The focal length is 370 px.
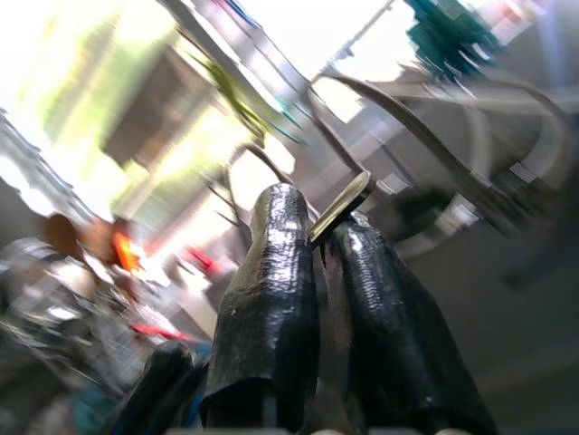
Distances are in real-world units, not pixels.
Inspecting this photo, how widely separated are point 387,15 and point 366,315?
0.513 metres

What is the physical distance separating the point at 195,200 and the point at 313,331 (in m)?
0.683

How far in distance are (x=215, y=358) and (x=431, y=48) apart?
338 millimetres

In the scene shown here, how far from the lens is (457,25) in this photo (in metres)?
0.303

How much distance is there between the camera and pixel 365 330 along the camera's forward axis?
0.060 metres

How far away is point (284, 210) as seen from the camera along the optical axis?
0.277ft

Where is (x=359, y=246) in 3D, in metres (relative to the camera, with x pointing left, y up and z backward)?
(-0.014, -0.007, -0.075)

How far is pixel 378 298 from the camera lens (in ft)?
0.205

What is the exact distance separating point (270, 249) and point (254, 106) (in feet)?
1.772

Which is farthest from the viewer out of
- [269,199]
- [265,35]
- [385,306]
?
[265,35]

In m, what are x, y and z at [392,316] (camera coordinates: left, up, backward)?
(-0.017, -0.017, -0.060)

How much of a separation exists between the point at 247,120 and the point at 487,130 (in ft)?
1.151

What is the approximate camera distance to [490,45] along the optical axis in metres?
0.302

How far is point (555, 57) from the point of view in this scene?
14.76 inches

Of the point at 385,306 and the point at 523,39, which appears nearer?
the point at 385,306

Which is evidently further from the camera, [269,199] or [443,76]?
[443,76]

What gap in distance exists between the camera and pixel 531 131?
0.383 meters

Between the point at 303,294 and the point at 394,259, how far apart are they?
0.071ft

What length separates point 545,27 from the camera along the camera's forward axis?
375 millimetres

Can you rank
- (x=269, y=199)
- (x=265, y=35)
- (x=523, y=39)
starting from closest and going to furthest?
(x=269, y=199)
(x=523, y=39)
(x=265, y=35)

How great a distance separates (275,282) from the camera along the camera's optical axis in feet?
0.205

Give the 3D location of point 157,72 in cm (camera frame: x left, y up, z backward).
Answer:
(22.6, 24.1, -61.4)
